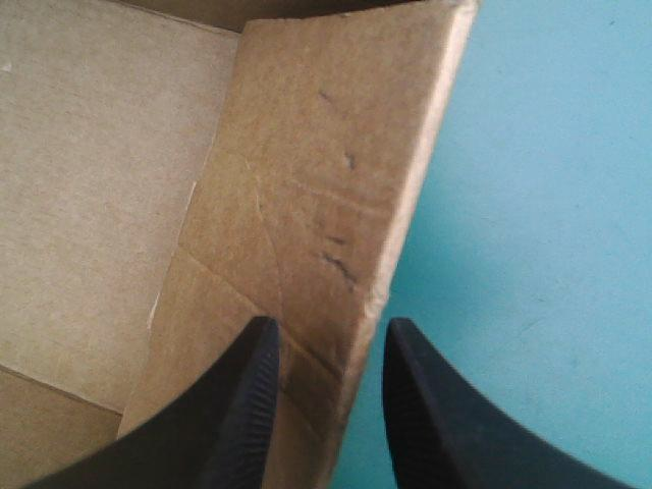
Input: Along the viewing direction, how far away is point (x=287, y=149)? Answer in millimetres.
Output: ~147 mm
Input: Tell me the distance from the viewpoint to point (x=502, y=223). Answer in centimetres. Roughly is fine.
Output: ~20 cm
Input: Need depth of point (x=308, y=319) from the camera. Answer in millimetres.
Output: ~124 mm
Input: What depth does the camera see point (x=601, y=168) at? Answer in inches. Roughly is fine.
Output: ~8 in
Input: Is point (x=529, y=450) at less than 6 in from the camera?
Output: yep
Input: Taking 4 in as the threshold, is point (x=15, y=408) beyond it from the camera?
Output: yep
